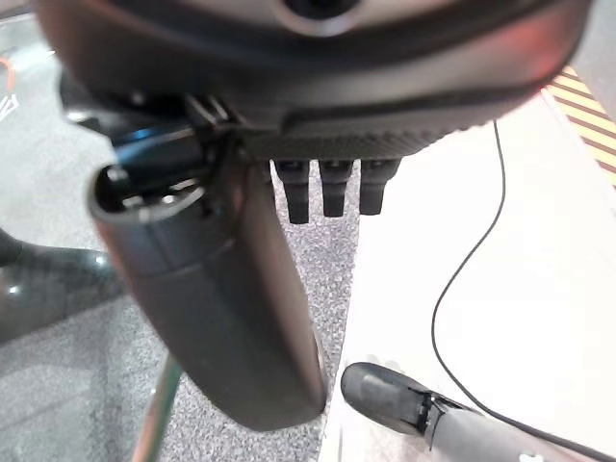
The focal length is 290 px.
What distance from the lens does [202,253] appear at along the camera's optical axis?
2.01 inches

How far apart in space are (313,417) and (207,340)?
1.79 inches

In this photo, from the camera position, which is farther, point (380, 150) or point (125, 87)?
point (380, 150)

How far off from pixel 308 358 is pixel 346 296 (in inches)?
17.12

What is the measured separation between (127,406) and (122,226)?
22.54 inches

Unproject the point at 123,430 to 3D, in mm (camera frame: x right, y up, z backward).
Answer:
(-296, -303, -454)

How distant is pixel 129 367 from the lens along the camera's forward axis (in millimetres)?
495

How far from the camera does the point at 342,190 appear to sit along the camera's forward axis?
5.27 inches

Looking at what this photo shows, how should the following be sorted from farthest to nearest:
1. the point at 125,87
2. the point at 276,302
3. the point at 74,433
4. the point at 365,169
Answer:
1. the point at 74,433
2. the point at 365,169
3. the point at 276,302
4. the point at 125,87

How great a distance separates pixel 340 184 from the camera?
0.130m

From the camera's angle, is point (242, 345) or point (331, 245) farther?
point (331, 245)

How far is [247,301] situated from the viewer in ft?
0.193

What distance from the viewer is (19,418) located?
1.565 feet

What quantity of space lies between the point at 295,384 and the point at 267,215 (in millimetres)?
45

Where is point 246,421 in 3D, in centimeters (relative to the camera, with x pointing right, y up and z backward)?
(-1.7, -4.9, -7.7)

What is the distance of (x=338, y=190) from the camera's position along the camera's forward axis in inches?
5.24

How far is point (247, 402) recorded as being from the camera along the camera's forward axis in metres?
0.072

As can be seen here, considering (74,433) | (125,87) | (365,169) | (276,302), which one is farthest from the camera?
(74,433)

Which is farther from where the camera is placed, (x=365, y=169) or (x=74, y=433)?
(x=74, y=433)

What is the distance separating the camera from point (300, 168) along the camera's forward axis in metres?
0.110

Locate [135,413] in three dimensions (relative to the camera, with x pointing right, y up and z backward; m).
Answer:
(-0.282, -0.279, -0.463)
